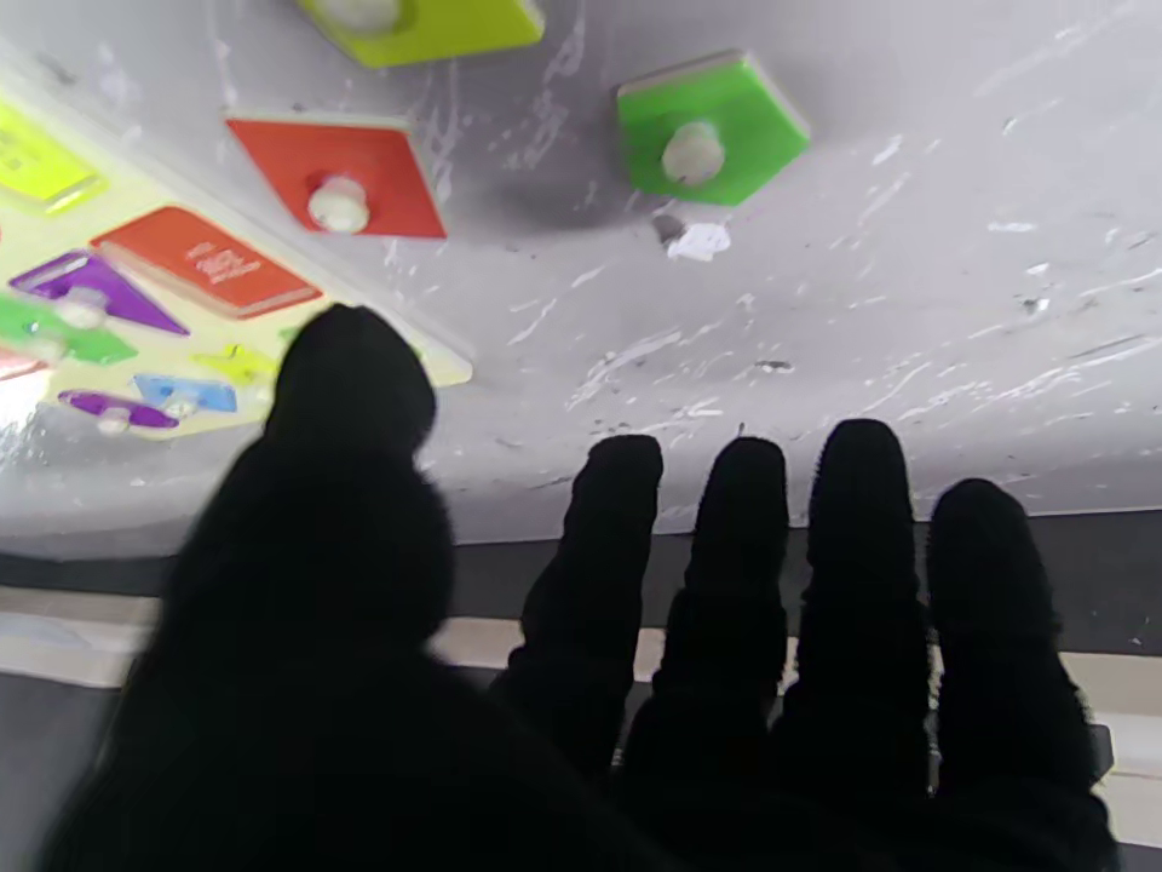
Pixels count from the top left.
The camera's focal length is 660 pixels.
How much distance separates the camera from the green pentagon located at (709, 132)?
About 14.3 cm
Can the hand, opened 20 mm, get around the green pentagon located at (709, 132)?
No
